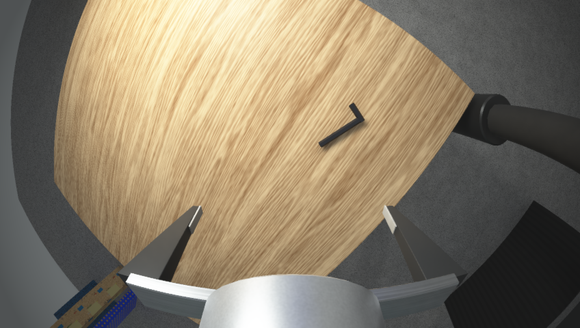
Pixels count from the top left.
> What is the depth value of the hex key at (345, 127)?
337mm
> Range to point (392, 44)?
296mm
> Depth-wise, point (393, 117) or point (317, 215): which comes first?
point (393, 117)
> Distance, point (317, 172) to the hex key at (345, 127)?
88mm
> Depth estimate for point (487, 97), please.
269mm
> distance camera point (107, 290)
1279mm
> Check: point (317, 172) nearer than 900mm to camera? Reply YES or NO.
YES
